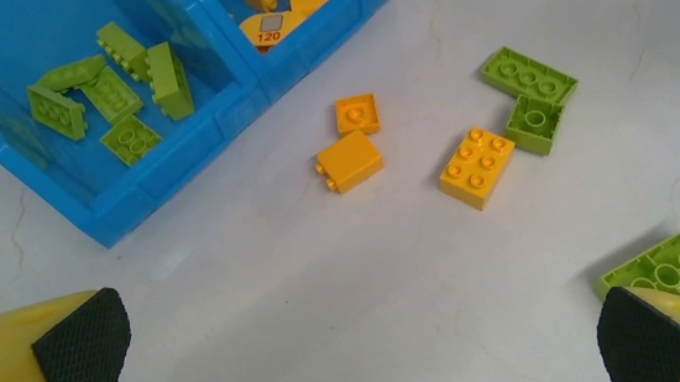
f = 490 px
Q1. From the camera's view, which side of the small lime green plastic brick @ 127,139 should I push, left or right, to slide it toward the green lego @ 513,72? Return JSON.
A1. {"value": "left"}

Q2. A point further along the ray from the small lime green plastic brick @ 127,139 past the green lego @ 513,72 lies on which side of the green lego @ 513,72, left or right? Return JSON.
A2. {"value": "right"}

